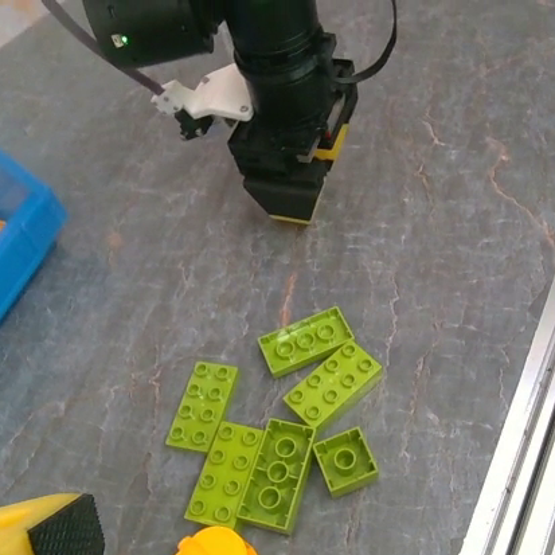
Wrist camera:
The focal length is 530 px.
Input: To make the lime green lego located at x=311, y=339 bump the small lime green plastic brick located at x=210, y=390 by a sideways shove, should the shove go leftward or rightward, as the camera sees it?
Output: leftward
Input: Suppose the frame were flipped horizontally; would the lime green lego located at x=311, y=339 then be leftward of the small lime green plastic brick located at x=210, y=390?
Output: yes
